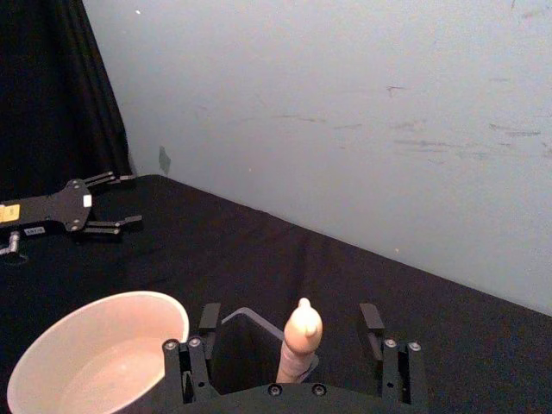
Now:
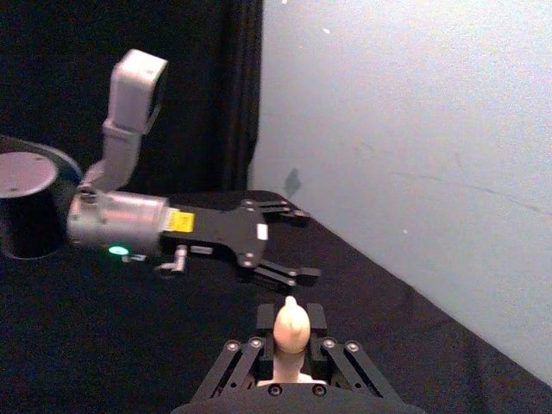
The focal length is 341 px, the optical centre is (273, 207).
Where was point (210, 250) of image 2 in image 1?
[42, 229]
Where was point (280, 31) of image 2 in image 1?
[104, 20]
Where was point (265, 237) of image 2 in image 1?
[89, 204]
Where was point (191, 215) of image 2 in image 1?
[18, 205]
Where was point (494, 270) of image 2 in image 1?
[308, 177]
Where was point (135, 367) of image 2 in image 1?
[16, 348]
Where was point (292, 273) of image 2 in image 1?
[118, 224]
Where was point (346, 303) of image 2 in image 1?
[209, 242]
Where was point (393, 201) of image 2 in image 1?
[234, 148]
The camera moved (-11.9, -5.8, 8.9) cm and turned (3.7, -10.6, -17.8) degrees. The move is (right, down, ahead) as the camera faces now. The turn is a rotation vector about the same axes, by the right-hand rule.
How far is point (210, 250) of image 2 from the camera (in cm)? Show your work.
Same point in image 1: (42, 229)
Lens distortion: small
With the camera's turn undone = (42, 229) rotated by (-3.7, 10.6, 17.8) degrees = (124, 192)
Disparity in x = 124 − 210 = -86 px
Pixels from centre = 124 − 273 = -149 px
Depth = (focal length × move right − pixels from centre × move ahead) / disparity = (341 × (-11.9) − (-149) × 8.9) / (-86) = (-4057.9 − (-1326.1)) / (-86) = -2731.8 / (-86) = 31.8 cm
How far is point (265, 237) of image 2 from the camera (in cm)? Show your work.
Same point in image 1: (89, 204)
Lens distortion: small
With the camera's turn undone = (89, 204) rotated by (-3.7, 10.6, 17.8) degrees = (169, 183)
Disparity in x = 169 − 265 = -96 px
Pixels from centre = 169 − 273 = -104 px
Depth = (focal length × move right − pixels from centre × move ahead) / disparity = (341 × (-11.9) − (-104) × 8.9) / (-96) = (-4057.9 − (-925.6)) / (-96) = -3132.3 / (-96) = 32.6 cm
